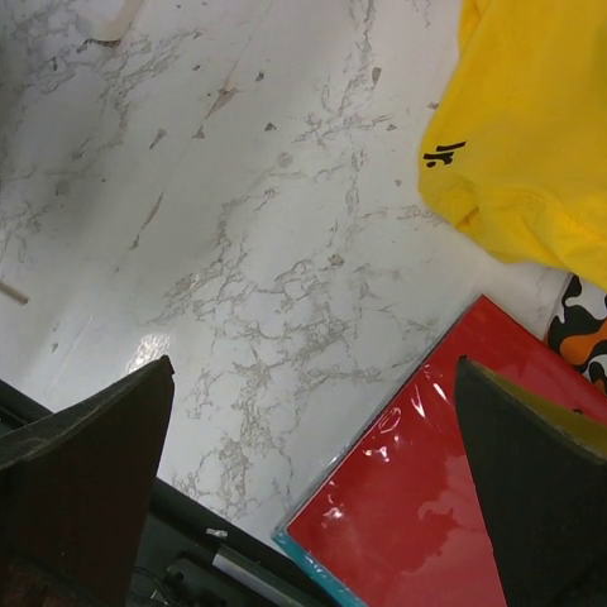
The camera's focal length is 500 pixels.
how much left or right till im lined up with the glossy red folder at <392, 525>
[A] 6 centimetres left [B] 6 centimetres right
B
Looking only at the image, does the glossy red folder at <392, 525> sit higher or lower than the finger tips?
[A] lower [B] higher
A
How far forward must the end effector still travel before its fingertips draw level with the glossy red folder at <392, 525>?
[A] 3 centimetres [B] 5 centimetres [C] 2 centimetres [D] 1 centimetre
A
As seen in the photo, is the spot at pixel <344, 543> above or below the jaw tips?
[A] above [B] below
B
